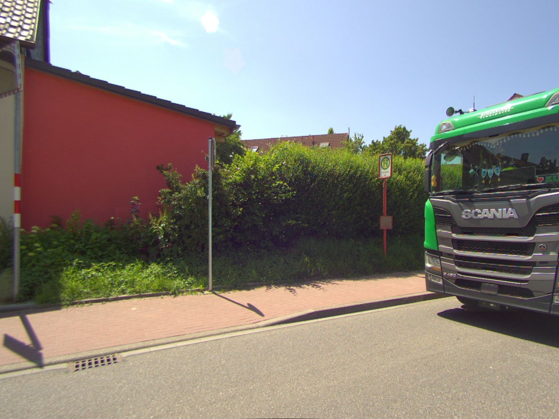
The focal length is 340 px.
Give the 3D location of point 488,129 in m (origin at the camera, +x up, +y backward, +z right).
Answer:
(1.20, -5.29, 3.24)

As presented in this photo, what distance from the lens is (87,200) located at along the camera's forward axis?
8.14m

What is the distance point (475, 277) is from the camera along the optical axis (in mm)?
5374

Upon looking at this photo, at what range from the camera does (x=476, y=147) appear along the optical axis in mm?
5600

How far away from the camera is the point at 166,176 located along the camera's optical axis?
307 inches

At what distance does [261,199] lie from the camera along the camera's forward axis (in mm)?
8232

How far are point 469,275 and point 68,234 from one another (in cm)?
737

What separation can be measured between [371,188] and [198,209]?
513 centimetres

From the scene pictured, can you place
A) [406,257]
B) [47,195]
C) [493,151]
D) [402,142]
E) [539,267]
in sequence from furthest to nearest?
[402,142] → [406,257] → [47,195] → [493,151] → [539,267]

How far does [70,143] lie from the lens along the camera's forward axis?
26.2ft

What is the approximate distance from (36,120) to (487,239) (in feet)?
30.2

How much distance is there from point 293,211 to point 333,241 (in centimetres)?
127

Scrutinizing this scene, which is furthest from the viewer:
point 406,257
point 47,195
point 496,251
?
point 406,257

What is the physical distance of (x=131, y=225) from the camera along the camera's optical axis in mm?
7368

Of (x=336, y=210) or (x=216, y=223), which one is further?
(x=336, y=210)

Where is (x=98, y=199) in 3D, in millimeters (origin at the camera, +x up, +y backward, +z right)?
(221, -8263, -4313)

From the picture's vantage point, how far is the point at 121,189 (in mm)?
8517

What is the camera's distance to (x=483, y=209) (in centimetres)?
515

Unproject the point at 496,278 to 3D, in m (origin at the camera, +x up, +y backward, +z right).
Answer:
(-0.99, -5.12, 3.26)

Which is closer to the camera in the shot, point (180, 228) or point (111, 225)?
point (180, 228)

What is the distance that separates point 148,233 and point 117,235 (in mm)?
668

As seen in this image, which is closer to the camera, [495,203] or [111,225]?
[495,203]

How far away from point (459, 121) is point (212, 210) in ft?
16.5
